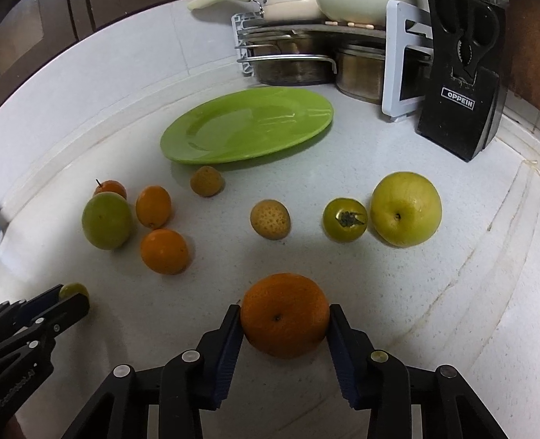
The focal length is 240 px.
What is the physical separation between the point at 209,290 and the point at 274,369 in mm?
66

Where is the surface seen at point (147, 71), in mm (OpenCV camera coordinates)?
(-270, -330, 408)

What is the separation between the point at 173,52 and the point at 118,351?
0.56 m

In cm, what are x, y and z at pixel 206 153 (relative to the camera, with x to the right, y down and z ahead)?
(-6.9, -7.1, 24.7)

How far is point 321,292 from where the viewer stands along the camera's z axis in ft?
0.34

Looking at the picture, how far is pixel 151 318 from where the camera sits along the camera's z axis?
0.14 meters

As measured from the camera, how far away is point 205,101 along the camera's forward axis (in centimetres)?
42.4

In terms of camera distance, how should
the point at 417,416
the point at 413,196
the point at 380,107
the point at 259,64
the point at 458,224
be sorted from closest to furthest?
the point at 417,416
the point at 413,196
the point at 458,224
the point at 380,107
the point at 259,64

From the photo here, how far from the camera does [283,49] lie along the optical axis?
0.35 m

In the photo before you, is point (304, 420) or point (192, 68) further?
point (192, 68)

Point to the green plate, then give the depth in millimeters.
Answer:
(248, 123), 301 millimeters

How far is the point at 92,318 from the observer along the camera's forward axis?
5.63 inches

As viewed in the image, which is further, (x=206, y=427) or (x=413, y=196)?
(x=413, y=196)

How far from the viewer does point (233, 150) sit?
9.60 inches

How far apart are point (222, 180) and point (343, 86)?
287 millimetres

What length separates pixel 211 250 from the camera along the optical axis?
0.17 metres

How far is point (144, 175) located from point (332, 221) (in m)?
0.23

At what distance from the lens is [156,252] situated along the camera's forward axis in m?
0.15
